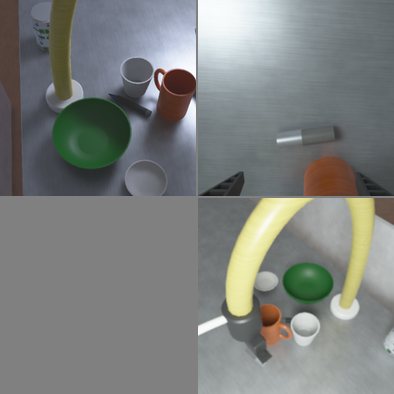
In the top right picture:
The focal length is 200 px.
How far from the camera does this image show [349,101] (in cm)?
24.5

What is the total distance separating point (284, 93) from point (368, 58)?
10.8 cm

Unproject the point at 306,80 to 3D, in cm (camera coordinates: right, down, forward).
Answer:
(1.3, -2.1, 24.1)

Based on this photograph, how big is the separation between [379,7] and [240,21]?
0.153 meters

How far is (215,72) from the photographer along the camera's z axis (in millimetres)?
245

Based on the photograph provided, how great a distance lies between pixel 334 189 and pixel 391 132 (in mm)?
110

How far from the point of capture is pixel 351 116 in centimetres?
25.0

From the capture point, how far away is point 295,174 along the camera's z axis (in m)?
0.275

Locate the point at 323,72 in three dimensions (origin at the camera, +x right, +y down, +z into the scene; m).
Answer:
(0.033, -0.030, 0.238)

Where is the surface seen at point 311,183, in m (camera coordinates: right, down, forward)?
(0.019, 0.100, 0.231)

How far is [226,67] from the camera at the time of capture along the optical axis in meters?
0.243

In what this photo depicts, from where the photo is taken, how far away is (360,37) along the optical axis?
0.740 ft

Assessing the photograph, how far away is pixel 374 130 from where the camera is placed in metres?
0.253

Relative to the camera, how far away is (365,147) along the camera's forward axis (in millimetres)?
259

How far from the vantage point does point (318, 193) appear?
0.208 m
